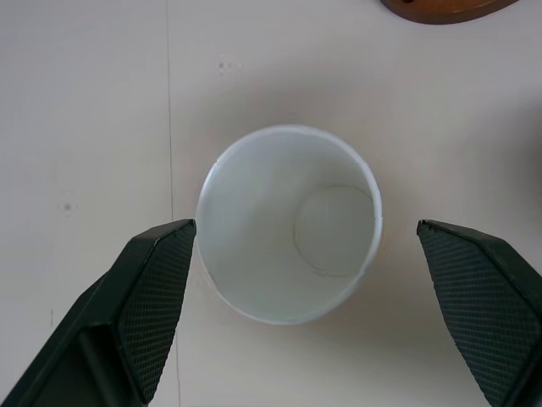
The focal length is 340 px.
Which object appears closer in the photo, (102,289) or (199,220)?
(102,289)

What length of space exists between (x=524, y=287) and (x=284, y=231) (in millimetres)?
135

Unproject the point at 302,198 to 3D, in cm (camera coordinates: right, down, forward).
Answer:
(1.9, -0.4, 20.0)

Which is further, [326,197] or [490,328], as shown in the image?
[326,197]

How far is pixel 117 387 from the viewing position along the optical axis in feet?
0.203

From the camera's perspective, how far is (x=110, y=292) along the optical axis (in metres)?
0.062

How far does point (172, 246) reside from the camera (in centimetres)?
8.3

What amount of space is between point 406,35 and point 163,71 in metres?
0.202

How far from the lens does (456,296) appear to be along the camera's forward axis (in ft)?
0.271

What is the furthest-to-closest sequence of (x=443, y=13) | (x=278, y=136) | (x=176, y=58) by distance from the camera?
(x=176, y=58) → (x=443, y=13) → (x=278, y=136)

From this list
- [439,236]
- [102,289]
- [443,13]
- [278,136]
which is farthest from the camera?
[443,13]

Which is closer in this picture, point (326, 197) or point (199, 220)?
point (199, 220)

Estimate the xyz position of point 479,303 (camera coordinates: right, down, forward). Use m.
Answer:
(0.046, 0.022, 0.073)

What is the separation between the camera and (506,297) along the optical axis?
0.065m

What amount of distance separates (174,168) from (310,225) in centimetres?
13.7

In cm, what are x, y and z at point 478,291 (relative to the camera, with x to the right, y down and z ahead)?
(4.6, 1.9, 7.4)

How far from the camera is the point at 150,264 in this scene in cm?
7.0

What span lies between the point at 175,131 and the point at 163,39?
8.8cm

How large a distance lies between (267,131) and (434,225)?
68 mm

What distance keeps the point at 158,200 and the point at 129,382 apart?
0.236 meters

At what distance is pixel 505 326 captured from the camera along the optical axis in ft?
0.216

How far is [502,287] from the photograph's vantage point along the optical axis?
6.6 centimetres

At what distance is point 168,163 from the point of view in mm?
285
